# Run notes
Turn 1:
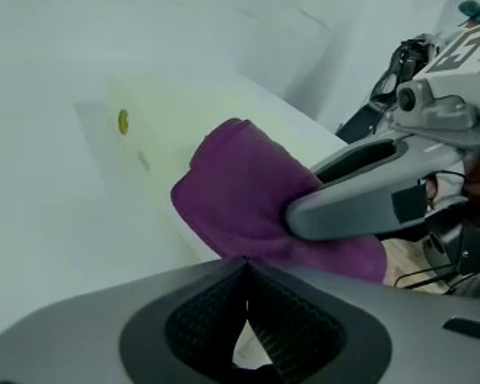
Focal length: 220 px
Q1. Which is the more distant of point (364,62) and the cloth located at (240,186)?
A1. point (364,62)

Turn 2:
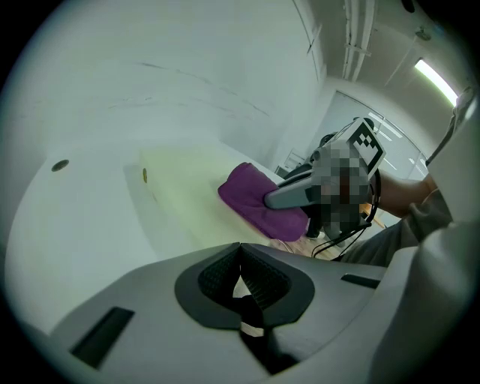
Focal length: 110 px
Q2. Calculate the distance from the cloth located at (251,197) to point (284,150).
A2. 209.6 cm

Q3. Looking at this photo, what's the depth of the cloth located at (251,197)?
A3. 16.8 cm

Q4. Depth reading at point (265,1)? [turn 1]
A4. 57.4 cm

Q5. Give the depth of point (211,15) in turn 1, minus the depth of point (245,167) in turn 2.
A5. 34.1 cm

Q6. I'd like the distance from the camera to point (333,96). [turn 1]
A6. 147.9 cm

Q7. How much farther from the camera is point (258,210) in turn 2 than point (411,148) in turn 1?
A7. 5.8 cm

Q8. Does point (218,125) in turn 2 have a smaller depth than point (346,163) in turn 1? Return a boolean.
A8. false

